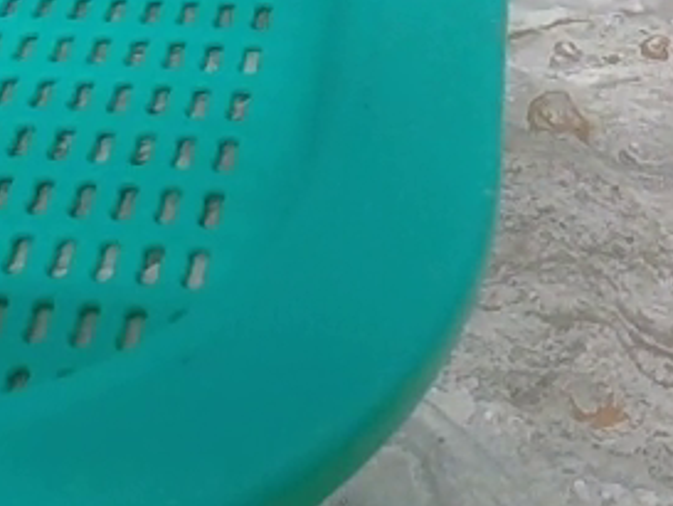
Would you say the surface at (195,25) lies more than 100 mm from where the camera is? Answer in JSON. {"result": true}
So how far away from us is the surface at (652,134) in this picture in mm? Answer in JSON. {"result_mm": 210}
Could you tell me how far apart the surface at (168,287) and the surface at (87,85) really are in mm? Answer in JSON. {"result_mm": 64}
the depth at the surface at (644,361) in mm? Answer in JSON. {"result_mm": 174}
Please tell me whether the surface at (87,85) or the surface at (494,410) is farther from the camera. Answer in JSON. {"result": "surface at (87,85)"}
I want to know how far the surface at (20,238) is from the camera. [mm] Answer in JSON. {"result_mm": 197}
